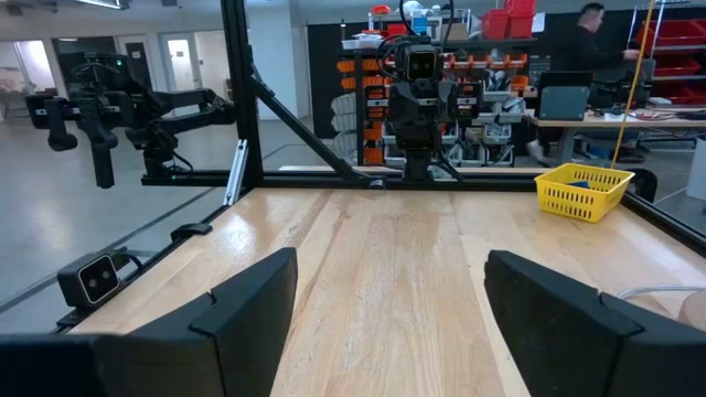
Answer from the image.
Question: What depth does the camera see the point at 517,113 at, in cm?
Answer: 212.2

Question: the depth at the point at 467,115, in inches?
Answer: 88.2

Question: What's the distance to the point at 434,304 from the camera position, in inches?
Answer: 15.0

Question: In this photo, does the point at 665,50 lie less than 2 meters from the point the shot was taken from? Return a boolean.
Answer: False

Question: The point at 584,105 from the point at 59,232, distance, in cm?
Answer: 370.5

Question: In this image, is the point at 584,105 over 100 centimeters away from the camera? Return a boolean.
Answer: True

